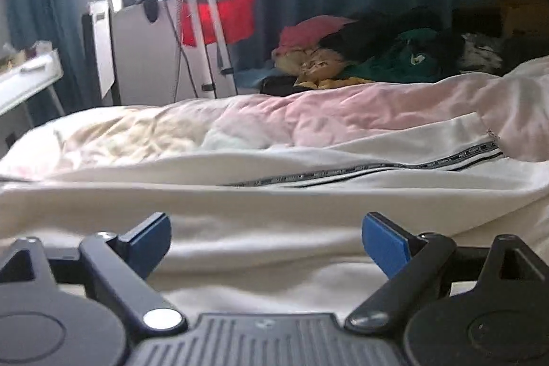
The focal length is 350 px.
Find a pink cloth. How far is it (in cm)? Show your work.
Position in the image: (304, 35)
Edge pixels: (279, 44), (348, 18)
Size in pixels = √((348 - 279)² + (44 - 18)²) = 74 px
Real size ≈ 30.2 cm
Depth = focal length · real size / size in pixels = 350 · 30.2 / 74 = 142.8 cm
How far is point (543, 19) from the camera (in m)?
1.03
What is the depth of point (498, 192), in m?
0.32
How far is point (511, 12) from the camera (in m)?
1.08
